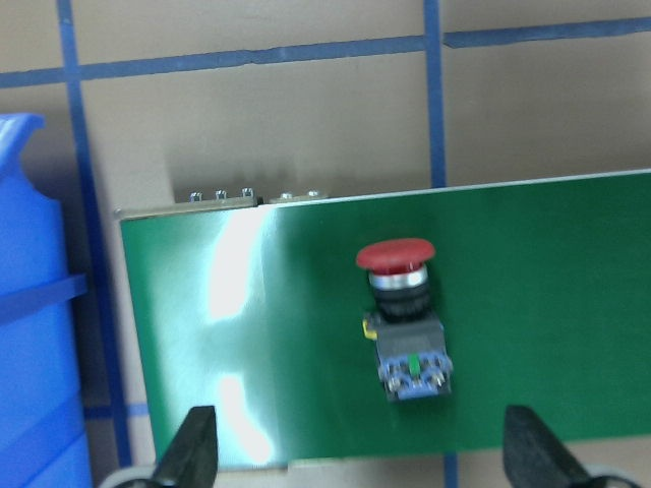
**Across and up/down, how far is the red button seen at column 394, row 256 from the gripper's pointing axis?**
right by 2.2 cm / up by 4.3 cm

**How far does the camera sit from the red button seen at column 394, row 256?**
24.3 cm

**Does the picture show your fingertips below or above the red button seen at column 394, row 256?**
below

